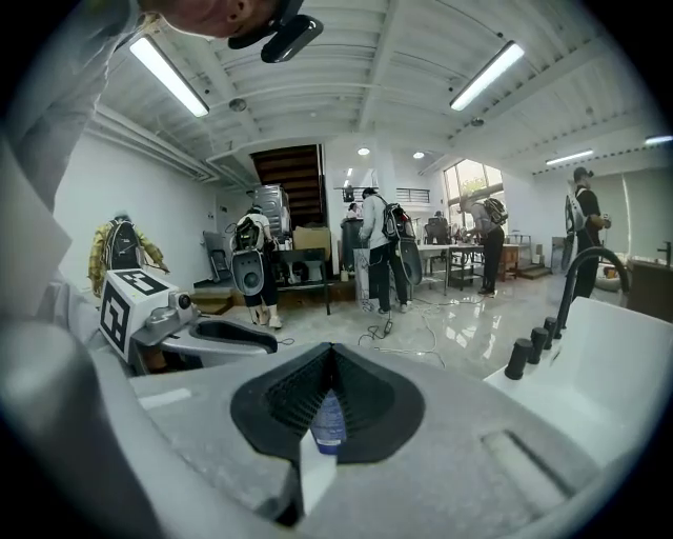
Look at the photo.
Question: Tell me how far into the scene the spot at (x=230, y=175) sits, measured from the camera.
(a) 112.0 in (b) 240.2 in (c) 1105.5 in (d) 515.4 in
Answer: a

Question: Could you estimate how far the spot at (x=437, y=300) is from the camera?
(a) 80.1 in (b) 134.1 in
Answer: a

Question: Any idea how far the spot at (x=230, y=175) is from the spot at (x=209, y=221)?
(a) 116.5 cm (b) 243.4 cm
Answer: a

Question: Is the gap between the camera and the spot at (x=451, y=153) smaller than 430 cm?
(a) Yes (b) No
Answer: a

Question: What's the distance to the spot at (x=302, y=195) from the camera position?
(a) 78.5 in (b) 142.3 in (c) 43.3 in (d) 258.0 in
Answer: b

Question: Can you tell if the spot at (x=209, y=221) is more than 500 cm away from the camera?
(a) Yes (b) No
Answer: b

